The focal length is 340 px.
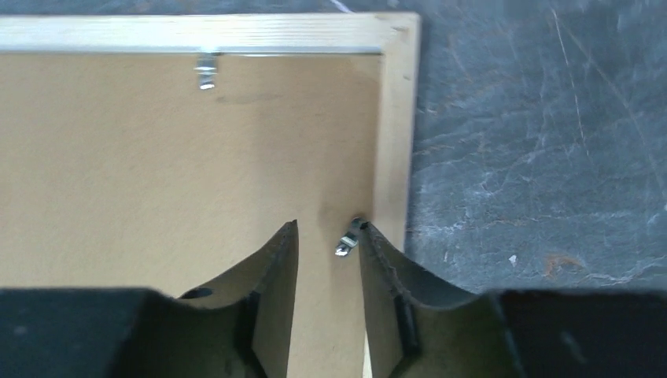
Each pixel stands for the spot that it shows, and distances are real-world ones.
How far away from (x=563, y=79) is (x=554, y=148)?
0.033 metres

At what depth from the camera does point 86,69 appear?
0.197m

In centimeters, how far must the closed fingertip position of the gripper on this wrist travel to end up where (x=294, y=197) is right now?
4.2

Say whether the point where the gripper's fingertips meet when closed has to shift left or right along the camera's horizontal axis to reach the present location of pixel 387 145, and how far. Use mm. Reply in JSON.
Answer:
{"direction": "right", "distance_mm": 30}

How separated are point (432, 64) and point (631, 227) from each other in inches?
4.85

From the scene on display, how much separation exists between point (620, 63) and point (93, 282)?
30.5 cm

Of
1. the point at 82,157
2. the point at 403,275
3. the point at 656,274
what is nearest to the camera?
the point at 403,275

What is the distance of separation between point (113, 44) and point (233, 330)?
0.668ft

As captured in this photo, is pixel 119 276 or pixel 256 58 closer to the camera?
pixel 256 58

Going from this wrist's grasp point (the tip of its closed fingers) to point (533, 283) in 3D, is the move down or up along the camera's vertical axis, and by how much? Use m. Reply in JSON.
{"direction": "down", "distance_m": 0.031}

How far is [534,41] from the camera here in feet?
0.524

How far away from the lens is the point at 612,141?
159 mm

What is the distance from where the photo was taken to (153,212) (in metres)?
0.199

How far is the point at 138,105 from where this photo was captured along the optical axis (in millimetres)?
194

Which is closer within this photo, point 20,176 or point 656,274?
point 656,274

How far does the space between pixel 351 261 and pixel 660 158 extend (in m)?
0.154

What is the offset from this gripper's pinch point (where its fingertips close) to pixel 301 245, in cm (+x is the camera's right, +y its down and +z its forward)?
(-1.5, 1.3, 3.8)

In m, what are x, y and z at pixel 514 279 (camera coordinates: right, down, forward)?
(0.093, 0.046, 0.172)

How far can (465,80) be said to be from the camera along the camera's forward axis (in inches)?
6.54

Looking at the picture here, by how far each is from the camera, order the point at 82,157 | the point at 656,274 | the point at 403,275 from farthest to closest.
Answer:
the point at 82,157 > the point at 656,274 > the point at 403,275

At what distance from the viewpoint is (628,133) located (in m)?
0.158

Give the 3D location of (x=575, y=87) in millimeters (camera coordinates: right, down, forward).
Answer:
(115, -48, 159)

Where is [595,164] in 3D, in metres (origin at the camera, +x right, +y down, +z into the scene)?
(0.126, -0.012, 0.161)

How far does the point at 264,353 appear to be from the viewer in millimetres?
69

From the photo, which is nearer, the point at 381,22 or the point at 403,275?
the point at 403,275

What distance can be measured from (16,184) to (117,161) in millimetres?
74

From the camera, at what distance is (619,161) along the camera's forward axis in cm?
15.9
